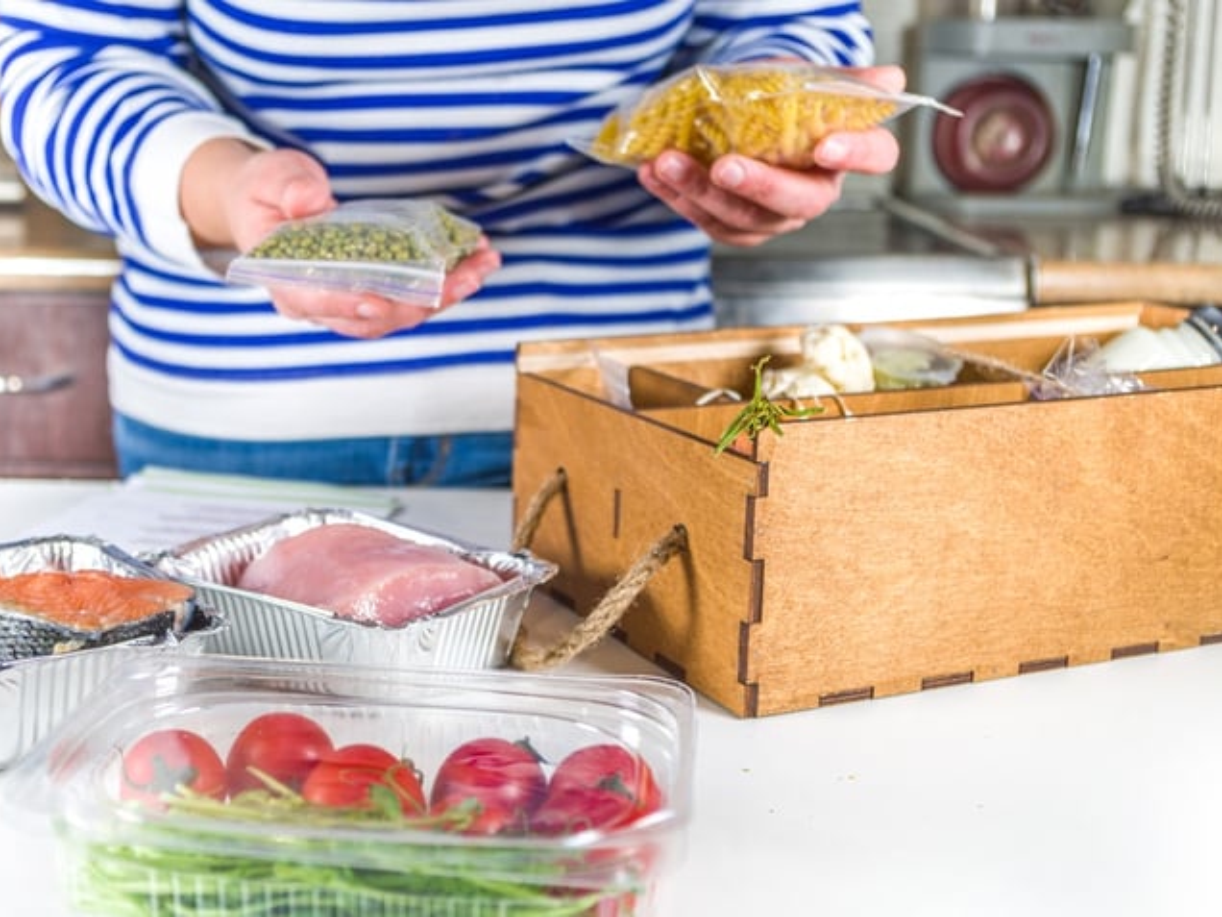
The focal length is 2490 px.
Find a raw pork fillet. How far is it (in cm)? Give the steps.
Location: (366, 573)
Endpoints: (246, 566), (498, 583)
Size in the image = sqrt((498 - 246)**2 + (583 - 566)**2) = 253 px
Physical size ~ 11.5 cm
Distance from the camera = focal length * physical size / size in the image = 2490 * 11.5 / 253 = 113.2 cm
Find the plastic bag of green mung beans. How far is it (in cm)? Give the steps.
Location: (364, 250)
Endpoints: (229, 264), (477, 241)
Size in the image = sqrt((477 - 229)**2 + (264 - 241)**2) = 249 px
Physical size ~ 13.0 cm
Distance from the camera = focal length * physical size / size in the image = 2490 * 13.0 / 249 = 130.0 cm
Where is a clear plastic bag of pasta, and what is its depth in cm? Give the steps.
Location: (746, 112)
Endpoints: (581, 147), (957, 112)
Size in the image = sqrt((957 - 581)**2 + (147 - 112)**2) = 378 px
Physical size ~ 21.3 cm
Distance from the camera = focal length * physical size / size in the image = 2490 * 21.3 / 378 = 140.3 cm
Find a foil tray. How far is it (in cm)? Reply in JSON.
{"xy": [14, 687], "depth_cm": 102.7}
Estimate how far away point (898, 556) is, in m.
1.140
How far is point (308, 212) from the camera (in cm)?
130.6
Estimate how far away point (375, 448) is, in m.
1.631
